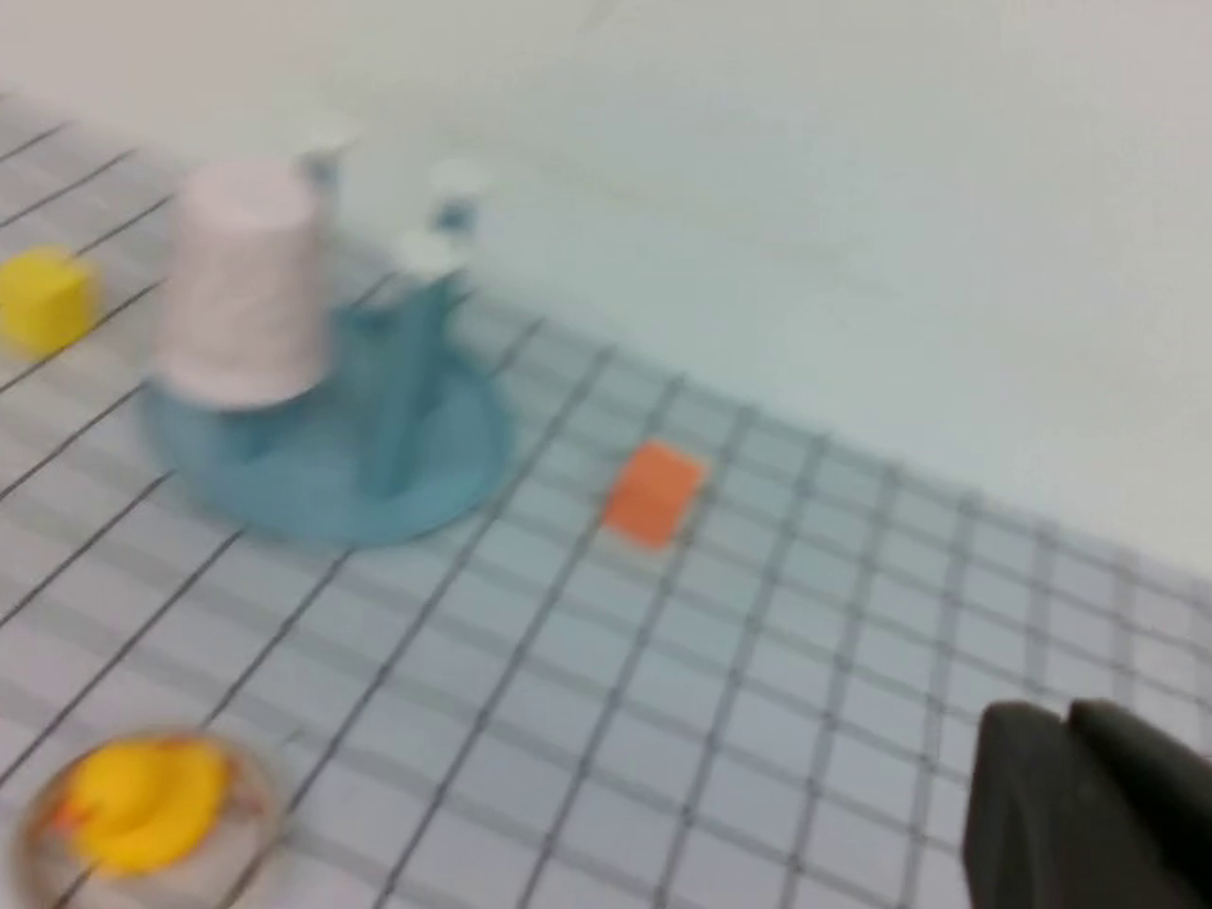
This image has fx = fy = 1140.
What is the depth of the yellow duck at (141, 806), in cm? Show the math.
True size ~ 5.4 cm
Edge pixels: (59, 806), (220, 806)
Apparent size = 220 - 59 = 161 px
Distance from the camera = focal length * true size / apparent size = 1140 * 5.4 / 161 = 38.2 cm
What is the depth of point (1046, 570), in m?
0.66
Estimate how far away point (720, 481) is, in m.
0.65
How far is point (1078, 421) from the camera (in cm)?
65.6
